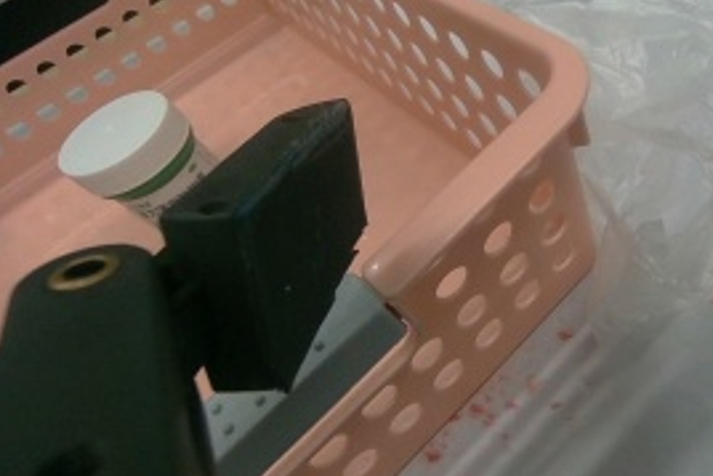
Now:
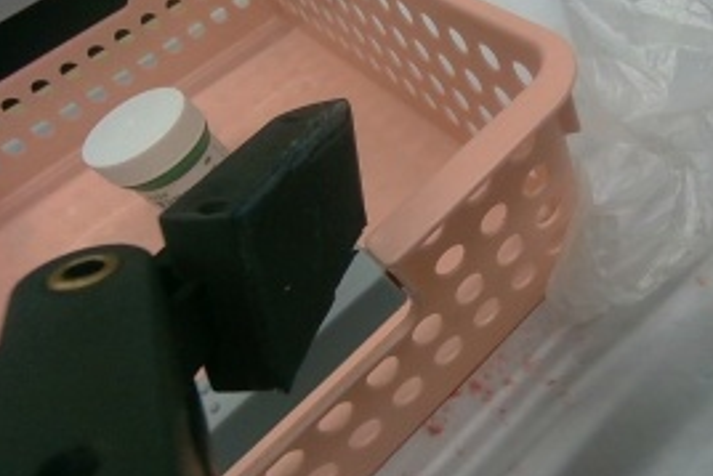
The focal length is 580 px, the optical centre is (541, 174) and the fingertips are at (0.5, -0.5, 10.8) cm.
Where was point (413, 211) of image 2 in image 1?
[415, 236]
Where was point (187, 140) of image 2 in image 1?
[171, 146]
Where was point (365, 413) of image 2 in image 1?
[361, 444]
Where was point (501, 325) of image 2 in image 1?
[503, 346]
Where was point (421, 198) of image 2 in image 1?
[423, 220]
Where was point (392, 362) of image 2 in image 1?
[390, 391]
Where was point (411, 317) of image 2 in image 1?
[410, 345]
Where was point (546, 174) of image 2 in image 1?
[553, 189]
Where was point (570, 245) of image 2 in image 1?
[575, 260]
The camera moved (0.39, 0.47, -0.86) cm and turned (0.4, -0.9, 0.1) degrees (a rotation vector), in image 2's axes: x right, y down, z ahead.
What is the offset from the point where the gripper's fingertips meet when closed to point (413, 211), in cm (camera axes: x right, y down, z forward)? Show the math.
Match in image 1: (415, 236)
Lens distortion: small
Without the rotation = (415, 236) rotated by (-0.4, 0.9, -0.1) degrees = (425, 240)
Parallax in y = 240 - 211 = 29 px
Pixels from centre = 240 - 174 = 66 px
Depth = (focal length × move down - pixels from centre × move ahead) / parallax = (580 × 0.47 - 66 × (-0.86)) / 29 = (272.6 - (-56.76)) / 29 = 329.36 / 29 = 11.4 cm
Right of the camera = (x - centre x) × depth / focal length = (413 - 541) × 11.4 / 580 = -2.5 cm
Down from the camera = (y - centre y) × depth / focal length = (211 - 174) × 11.4 / 580 = 0.7 cm
From the fingertips = (right, down, depth) - fingertips = (-2.5, 0.7, 11.4) - (0.5, -0.5, 10.8) = (-3.0, 1.2, 0.6) cm
Would the fingertips close on that exact spot? maybe
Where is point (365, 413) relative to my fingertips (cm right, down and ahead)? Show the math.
Match in image 1: (361, 444)
Lens distortion: small
Without the rotation = (361, 444) rotated by (-0.4, 0.9, -0.1) degrees = (371, 448)
Parallax in y = 448 - 413 = 35 px
Pixels from centre = 448 - 174 = 274 px
Depth = (focal length × move down - pixels from centre × move ahead) / parallax = (580 × 0.47 - 274 × (-0.86)) / 35 = (272.6 - (-235.64)) / 35 = 508.24 / 35 = 14.5 cm
Right of the camera = (x - centre x) × depth / focal length = (365 - 541) × 14.5 / 580 = -4.4 cm
Down from the camera = (y - centre y) × depth / focal length = (413 - 174) × 14.5 / 580 = 6.0 cm
From the fingertips = (right, down, depth) - fingertips = (-4.4, 6.0, 14.5) - (0.5, -0.5, 10.8) = (-4.9, 6.5, 3.7) cm
Would the fingertips close on that exact spot? no
